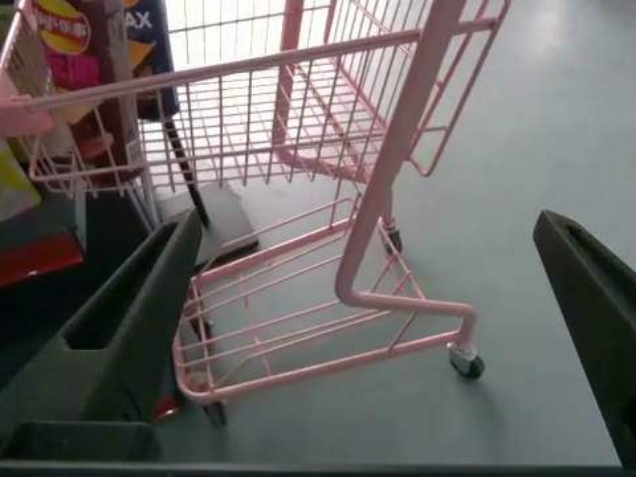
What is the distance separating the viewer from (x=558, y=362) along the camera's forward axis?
39.70 inches

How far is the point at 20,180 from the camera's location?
0.568 m

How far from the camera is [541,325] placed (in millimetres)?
1072

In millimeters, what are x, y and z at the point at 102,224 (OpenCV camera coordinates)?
(-379, -24, 772)

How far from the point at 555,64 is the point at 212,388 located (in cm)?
193.3

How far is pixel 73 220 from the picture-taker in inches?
22.74

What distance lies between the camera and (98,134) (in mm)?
439

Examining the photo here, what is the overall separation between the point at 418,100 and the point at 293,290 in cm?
76.2

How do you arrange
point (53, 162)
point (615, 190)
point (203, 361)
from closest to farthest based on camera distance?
1. point (53, 162)
2. point (203, 361)
3. point (615, 190)

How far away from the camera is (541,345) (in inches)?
40.88

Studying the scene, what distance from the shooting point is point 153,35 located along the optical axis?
19.44 inches

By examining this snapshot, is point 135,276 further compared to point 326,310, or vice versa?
point 326,310

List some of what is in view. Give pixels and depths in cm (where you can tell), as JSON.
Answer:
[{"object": "cart", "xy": [347, 172]}, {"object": "maroon can", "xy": [74, 40], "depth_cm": 36.1}]

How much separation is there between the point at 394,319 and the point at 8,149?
0.830 m

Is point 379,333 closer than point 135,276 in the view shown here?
No

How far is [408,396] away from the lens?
0.963 meters

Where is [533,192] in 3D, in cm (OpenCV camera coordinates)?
(68.9, -14.6, 136.5)

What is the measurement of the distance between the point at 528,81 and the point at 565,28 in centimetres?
61.8
